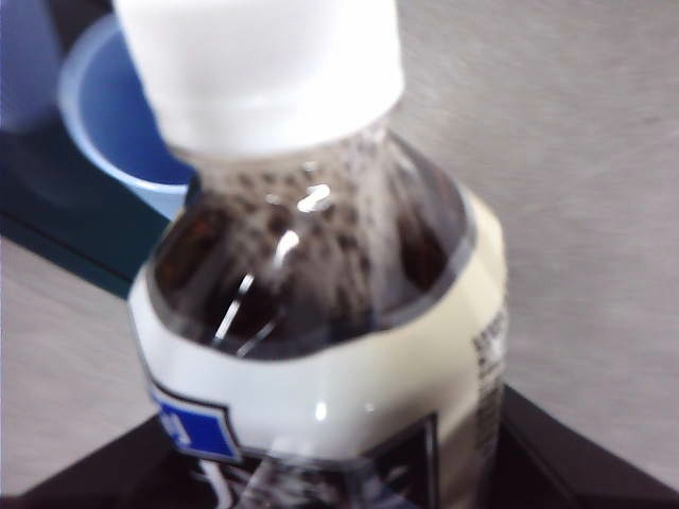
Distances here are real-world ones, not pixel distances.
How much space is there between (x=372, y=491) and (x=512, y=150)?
31.8 centimetres

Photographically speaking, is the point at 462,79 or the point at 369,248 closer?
the point at 369,248

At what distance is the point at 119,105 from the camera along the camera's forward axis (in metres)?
0.21

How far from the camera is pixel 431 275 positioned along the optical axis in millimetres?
65

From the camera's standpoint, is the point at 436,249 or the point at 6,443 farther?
the point at 6,443

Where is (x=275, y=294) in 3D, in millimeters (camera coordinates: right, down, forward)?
(-10, 5, 63)

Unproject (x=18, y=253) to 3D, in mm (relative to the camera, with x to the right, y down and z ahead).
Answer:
(-181, 1, 263)

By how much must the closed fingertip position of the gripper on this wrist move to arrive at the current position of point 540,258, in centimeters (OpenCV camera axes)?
(13.1, -2.6, 20.6)

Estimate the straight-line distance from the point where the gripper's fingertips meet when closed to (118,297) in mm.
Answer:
195

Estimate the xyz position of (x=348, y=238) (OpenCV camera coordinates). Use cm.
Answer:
(0.0, -0.2, 6.3)

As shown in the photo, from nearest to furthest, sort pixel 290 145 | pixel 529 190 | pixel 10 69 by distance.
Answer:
pixel 290 145 → pixel 10 69 → pixel 529 190

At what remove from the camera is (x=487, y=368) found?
68mm

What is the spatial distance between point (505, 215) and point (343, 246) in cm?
29.0

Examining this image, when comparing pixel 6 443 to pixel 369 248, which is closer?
pixel 369 248

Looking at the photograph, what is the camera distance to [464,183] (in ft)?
1.08

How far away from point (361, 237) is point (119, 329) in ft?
0.80

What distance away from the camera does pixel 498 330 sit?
0.07 m

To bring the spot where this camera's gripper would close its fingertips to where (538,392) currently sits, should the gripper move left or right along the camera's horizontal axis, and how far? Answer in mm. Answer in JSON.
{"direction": "right", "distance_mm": 121}

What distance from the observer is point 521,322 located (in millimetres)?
316

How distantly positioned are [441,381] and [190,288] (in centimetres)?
3.7

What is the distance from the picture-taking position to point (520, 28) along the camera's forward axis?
36.7cm

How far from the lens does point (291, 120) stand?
2.37 inches

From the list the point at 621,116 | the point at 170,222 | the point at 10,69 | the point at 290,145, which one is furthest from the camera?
the point at 621,116

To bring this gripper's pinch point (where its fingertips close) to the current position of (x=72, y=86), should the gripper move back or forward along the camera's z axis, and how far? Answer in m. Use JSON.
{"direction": "forward", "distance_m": 0.060}

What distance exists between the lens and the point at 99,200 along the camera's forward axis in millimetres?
276

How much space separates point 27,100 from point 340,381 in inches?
10.90
